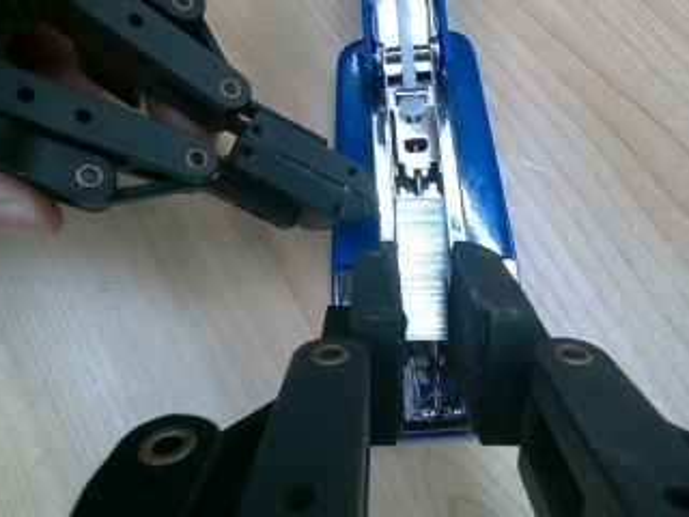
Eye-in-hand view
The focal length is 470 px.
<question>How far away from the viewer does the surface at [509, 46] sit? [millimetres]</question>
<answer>168 millimeters</answer>
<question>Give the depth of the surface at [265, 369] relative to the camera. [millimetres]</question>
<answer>151 millimeters</answer>
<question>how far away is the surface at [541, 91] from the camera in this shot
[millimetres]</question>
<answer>161 millimeters</answer>
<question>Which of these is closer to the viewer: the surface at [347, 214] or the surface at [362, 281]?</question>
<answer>the surface at [362, 281]</answer>
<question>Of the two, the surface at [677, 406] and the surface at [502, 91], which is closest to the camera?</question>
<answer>the surface at [677, 406]</answer>
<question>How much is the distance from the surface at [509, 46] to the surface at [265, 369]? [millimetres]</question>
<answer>143 millimeters</answer>
